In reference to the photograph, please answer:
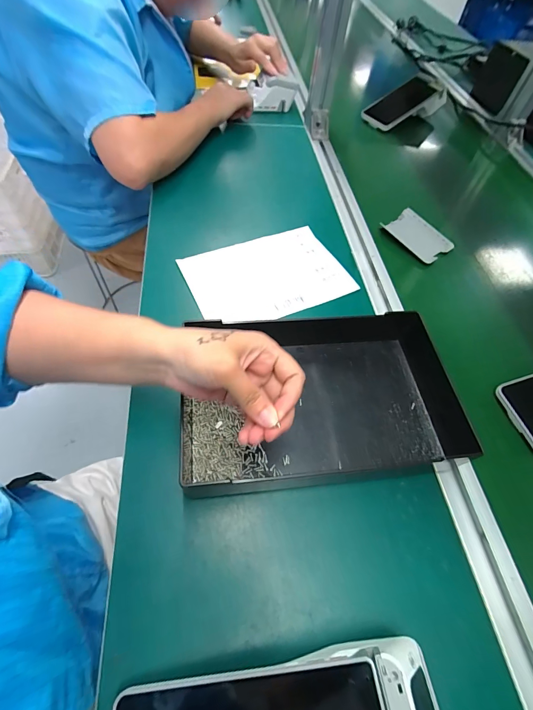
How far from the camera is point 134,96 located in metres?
0.48

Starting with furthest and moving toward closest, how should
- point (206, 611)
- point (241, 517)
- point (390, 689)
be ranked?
point (241, 517)
point (206, 611)
point (390, 689)

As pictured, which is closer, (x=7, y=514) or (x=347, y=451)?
(x=7, y=514)

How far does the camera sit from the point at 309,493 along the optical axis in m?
0.31

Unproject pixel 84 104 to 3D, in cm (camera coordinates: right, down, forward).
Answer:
(-26.0, -35.7, 47.9)

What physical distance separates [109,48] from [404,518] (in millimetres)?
690

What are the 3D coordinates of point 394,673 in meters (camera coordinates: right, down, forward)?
(0.074, 0.185, 0.195)

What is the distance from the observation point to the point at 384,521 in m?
0.30

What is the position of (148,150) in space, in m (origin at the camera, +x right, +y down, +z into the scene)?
(-0.173, -0.299, 0.492)

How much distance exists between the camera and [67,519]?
372 millimetres

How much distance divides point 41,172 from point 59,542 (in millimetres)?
738

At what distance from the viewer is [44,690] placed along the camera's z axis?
17.9 cm

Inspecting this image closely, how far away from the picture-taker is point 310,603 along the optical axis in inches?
10.51

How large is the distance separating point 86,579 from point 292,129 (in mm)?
835

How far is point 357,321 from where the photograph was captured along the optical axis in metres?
0.36

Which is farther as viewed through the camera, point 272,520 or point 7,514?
point 272,520

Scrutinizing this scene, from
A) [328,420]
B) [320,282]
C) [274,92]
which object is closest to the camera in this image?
[328,420]

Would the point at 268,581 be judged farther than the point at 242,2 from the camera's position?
No

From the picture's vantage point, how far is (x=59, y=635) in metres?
0.21

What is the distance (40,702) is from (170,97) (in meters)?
0.90

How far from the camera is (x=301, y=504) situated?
306 mm

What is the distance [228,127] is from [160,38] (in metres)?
0.17

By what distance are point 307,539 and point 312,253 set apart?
0.37 m
